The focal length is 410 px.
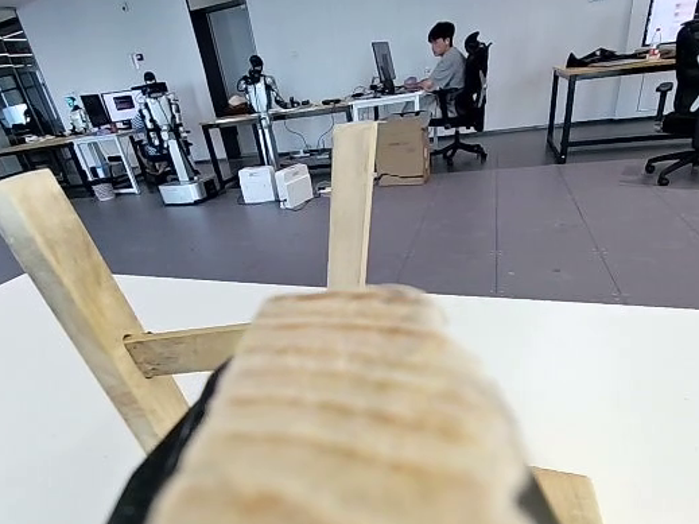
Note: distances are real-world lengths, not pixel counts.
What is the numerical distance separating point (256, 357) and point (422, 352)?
0.032 metres

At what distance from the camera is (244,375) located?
0.248 feet

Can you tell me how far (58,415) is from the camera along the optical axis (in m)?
0.361

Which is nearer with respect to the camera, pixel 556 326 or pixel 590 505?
pixel 590 505

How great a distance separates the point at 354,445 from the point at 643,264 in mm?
1825

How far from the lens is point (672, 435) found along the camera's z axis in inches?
10.10

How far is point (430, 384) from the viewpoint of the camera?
0.234 feet

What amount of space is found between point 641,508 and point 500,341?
0.158 metres

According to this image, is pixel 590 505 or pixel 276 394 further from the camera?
pixel 590 505

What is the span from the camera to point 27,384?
1.351 feet

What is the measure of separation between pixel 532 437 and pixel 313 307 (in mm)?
253

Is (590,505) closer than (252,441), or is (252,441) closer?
(252,441)

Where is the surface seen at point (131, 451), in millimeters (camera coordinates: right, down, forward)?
(-174, 152, 311)

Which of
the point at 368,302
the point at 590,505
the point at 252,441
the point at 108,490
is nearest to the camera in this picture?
the point at 252,441

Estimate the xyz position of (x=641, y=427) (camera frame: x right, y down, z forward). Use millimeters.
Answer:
(196, 111, 266)

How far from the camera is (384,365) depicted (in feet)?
0.244

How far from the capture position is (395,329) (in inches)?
3.19

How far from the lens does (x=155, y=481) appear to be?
0.202 ft

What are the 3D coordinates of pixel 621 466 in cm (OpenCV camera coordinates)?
(17.0, 12.8, 24.5)

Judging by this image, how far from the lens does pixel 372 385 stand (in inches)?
2.79

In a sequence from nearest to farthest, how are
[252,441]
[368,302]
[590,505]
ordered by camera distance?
[252,441] → [368,302] → [590,505]

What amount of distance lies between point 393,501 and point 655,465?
274mm
